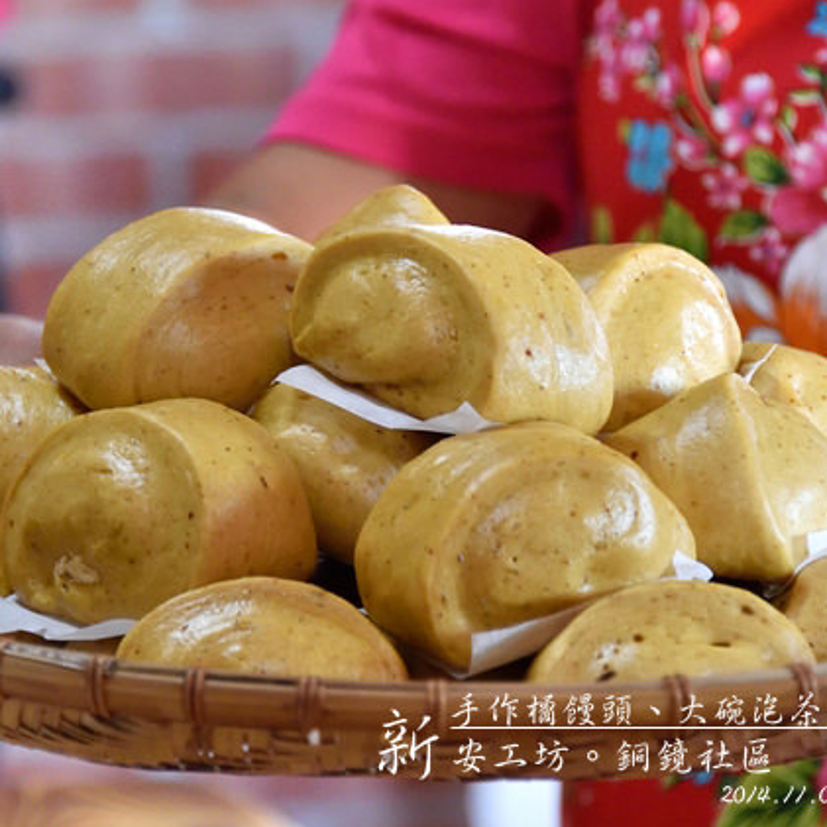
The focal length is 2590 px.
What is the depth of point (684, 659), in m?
0.765
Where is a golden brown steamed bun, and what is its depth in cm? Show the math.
Location: (509, 537)
Edge pixels: (356, 572), (662, 494)
Apparent span = √((662 − 356)² + (572 − 494)²) = 316 px
Physical span ≈ 9.9 cm
Depth = focal length × physical span / apparent span = 2590 × 9.9 / 316 = 81.1 cm
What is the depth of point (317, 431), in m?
0.872
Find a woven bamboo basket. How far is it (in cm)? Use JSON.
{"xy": [452, 712], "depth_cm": 72.2}
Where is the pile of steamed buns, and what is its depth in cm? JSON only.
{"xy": [446, 511], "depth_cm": 80.4}
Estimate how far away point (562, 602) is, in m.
0.810
